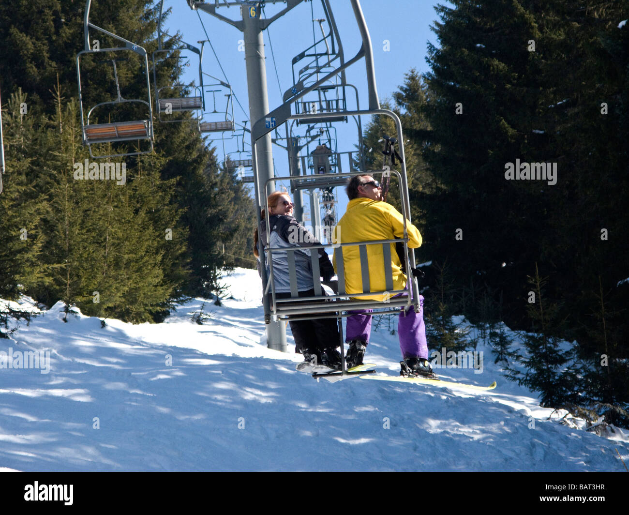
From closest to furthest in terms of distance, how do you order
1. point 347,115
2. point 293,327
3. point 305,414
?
point 347,115
point 293,327
point 305,414

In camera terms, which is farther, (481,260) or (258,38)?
(481,260)

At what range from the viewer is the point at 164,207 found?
2141 cm

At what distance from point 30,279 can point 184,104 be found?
5589 mm

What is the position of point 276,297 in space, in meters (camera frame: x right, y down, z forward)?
(-0.30, 0.32, 5.68)

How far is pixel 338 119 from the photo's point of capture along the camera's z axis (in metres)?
10.2

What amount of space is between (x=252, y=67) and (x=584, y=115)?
6040mm

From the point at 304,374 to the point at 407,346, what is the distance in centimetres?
493

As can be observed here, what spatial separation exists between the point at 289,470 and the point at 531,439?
3750 millimetres

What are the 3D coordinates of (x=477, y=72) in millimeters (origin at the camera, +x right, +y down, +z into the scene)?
(4617, -5248, 20078)

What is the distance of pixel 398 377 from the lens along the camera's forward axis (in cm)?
612

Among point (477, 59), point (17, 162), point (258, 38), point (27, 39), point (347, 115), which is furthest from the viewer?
point (27, 39)

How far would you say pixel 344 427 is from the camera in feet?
29.4

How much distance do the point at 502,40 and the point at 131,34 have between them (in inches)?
565

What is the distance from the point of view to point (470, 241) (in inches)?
807

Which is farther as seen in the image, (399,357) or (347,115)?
(399,357)

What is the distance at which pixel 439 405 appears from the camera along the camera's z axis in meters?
10.3

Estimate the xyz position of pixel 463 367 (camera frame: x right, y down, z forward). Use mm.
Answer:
(3403, 2498, 16141)

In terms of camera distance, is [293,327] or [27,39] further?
[27,39]

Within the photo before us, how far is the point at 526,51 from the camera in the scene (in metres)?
19.7

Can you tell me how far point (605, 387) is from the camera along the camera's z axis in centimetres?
1203

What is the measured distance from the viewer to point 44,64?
26.0 metres

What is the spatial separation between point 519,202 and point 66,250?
12001mm
